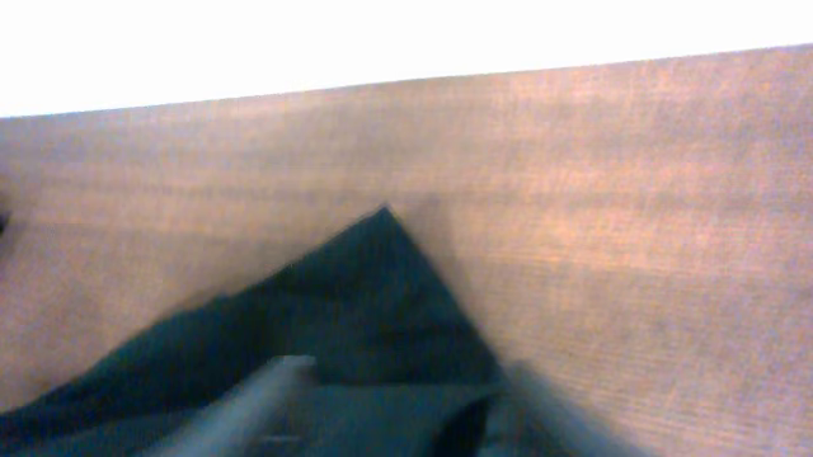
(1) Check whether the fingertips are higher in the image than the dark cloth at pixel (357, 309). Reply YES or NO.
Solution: NO
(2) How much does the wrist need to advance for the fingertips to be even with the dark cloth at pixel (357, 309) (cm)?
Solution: 13.1
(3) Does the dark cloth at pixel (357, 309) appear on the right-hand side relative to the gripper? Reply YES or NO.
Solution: NO
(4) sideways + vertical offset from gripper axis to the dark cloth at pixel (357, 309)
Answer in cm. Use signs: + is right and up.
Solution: [-2.8, -7.5]
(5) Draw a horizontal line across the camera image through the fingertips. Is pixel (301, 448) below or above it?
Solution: below
